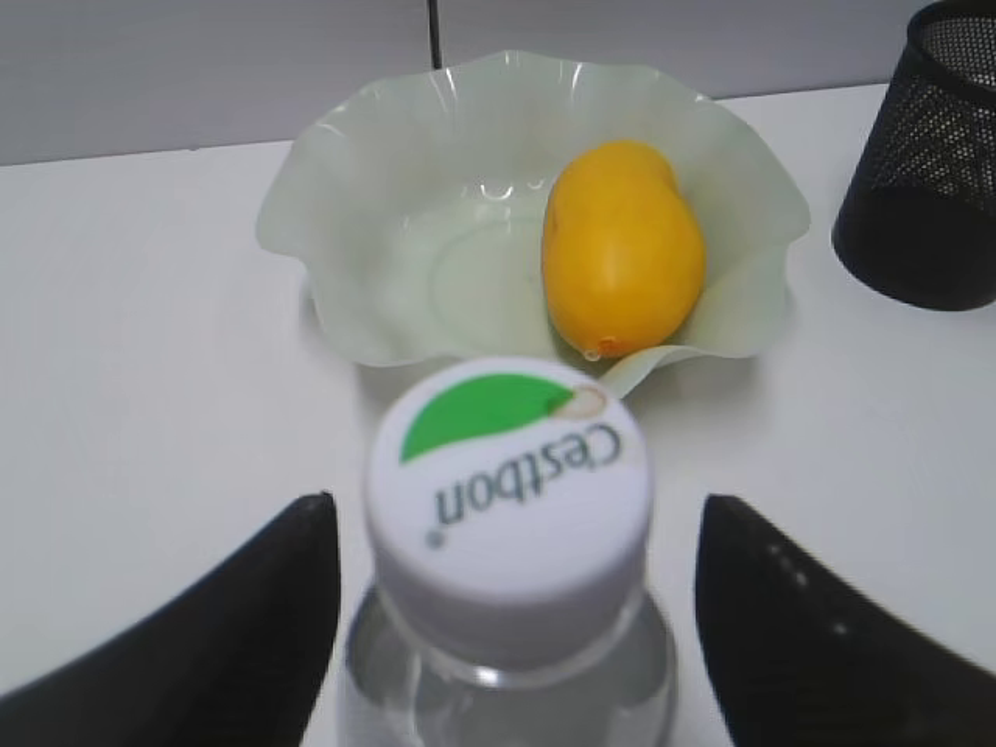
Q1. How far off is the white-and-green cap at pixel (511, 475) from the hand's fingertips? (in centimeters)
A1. 4.0 cm

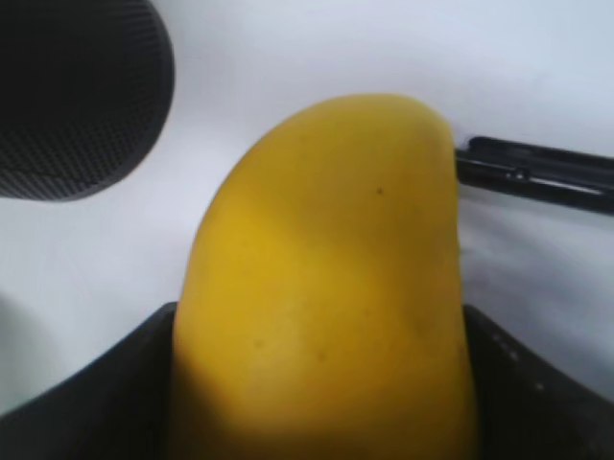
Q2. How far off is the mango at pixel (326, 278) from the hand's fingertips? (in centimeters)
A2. 4.9 cm

